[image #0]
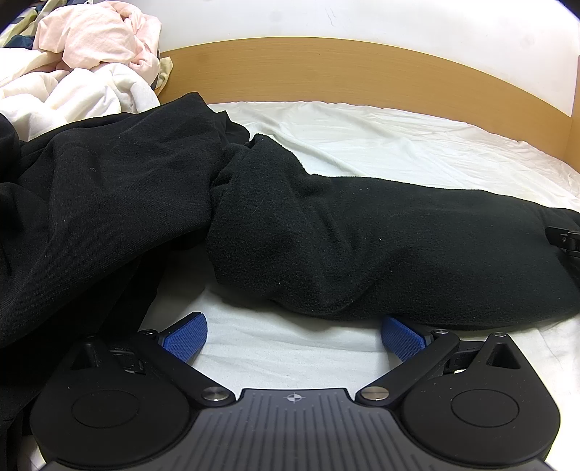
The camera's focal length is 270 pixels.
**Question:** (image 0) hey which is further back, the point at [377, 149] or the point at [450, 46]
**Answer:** The point at [450, 46] is more distant.

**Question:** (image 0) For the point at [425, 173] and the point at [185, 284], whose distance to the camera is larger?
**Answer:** I'd go with the point at [425, 173].

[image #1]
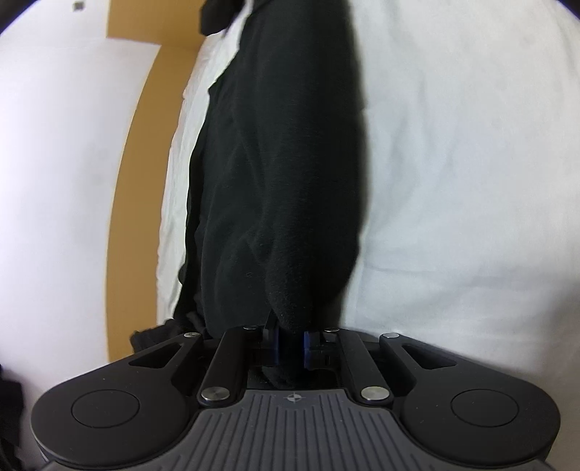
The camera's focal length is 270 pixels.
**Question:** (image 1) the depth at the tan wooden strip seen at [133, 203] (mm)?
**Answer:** I'd say 908 mm.

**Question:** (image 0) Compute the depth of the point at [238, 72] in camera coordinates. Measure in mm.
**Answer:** Maybe 759 mm.

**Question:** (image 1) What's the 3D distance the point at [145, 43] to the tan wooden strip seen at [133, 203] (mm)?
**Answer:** roughly 890 mm

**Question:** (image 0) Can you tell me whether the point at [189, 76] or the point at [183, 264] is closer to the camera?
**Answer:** The point at [183, 264], it seems.

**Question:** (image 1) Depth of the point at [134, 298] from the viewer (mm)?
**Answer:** 885 mm, roughly.

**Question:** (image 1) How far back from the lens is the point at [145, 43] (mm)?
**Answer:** Roughly 925 mm from the viewpoint.

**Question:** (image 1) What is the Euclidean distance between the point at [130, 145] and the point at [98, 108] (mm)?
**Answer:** approx 282 mm

